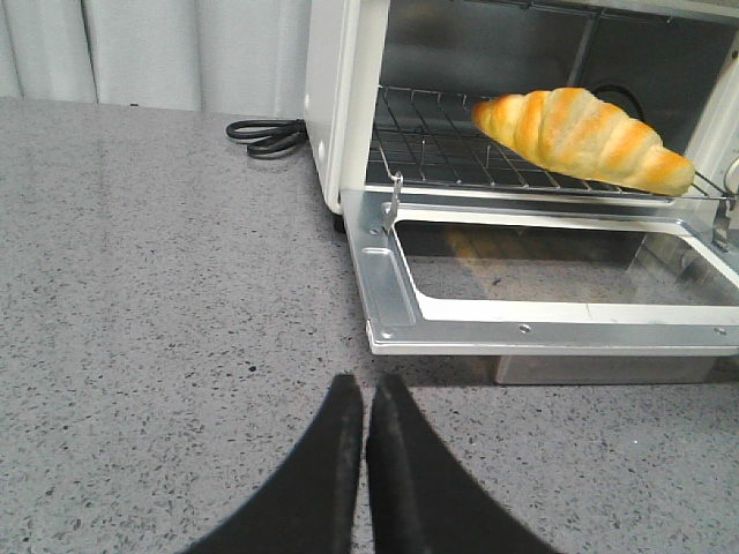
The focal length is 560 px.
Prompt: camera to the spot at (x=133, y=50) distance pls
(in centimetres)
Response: 58.8 centimetres

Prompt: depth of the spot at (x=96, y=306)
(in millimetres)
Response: 326 millimetres

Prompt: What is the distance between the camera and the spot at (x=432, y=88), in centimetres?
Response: 60.6 centimetres

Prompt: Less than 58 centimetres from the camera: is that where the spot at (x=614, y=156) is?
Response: yes

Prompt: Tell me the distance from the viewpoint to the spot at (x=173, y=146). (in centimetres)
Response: 54.1 centimetres

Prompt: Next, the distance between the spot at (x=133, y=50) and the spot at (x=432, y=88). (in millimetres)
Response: 313 millimetres

